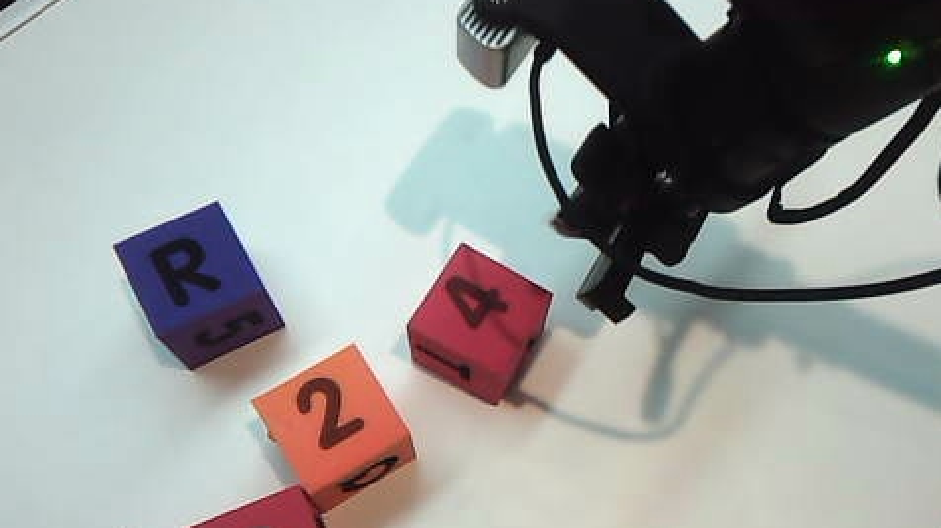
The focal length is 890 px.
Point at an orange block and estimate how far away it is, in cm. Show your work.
Position in the image: (331, 420)
Endpoints: (287, 457), (387, 397)
Size in the image = √((387 - 287)² + (457 - 397)²) = 117 px
Physical size ≈ 4.9 cm
Depth = focal length × physical size / size in the image = 890 × 4.9 / 117 = 37.3 cm
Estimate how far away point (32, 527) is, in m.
0.414
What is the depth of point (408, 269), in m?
0.474
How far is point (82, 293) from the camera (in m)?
0.450
